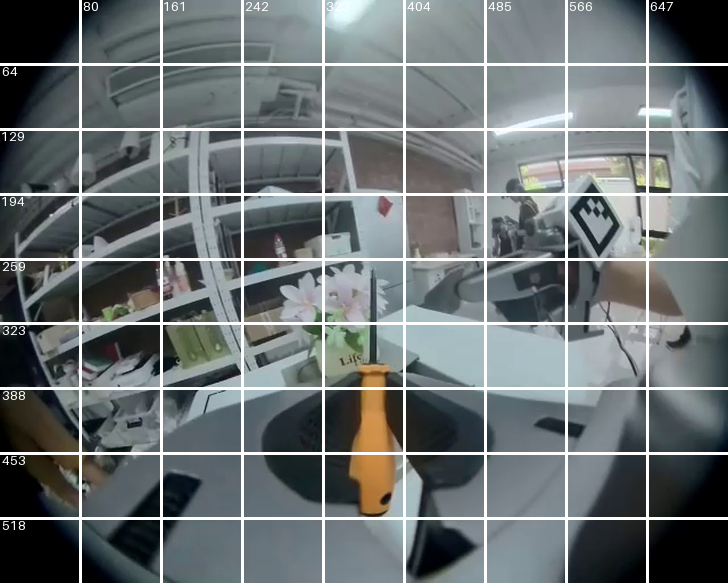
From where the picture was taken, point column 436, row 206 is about one hundred five inches away.
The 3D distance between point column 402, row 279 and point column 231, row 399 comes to fifty-nine inches.
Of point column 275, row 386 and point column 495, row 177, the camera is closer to point column 275, row 386.
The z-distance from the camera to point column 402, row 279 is sixty-three inches.
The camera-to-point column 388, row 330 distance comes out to twenty-two inches.
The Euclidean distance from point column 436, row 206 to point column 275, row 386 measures one hundred twenty-five inches.
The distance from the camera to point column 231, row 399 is twelve inches.
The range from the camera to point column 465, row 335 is seventeen inches.
